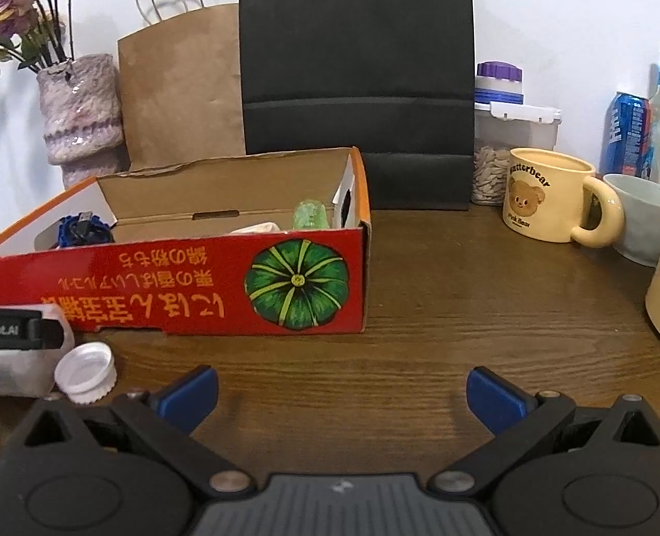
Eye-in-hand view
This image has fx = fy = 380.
Relative to the camera, the mug at pixel (546, 196) sits at a depth of 32 centimeters.
The Euclidean distance from the white cap at pixel (86, 372) to the mug at pixel (546, 196) measures 39 centimeters.
Seen from the camera, of pixel (405, 439) and pixel (316, 500) the further one is pixel (405, 439).
Along the camera's viewing axis, the white cap at pixel (86, 372) is 19 centimeters out.
Between pixel (358, 246) and pixel (475, 2), the more distant from the lens is pixel (475, 2).
Measured point to point, pixel (405, 439) and pixel (396, 215) are 28 centimeters apart.
Pixel (166, 82) is at a depth of 43 centimeters.
